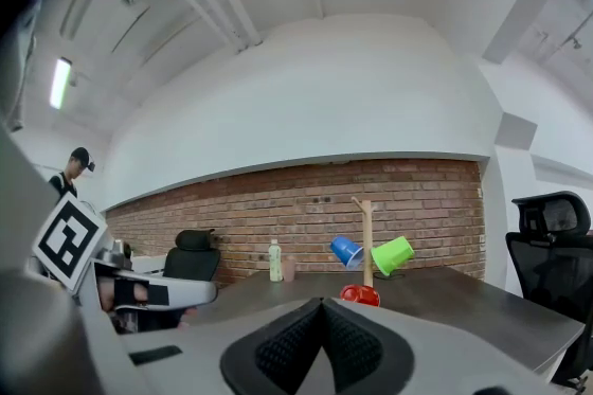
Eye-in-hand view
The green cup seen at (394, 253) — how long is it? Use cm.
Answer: 8.2cm
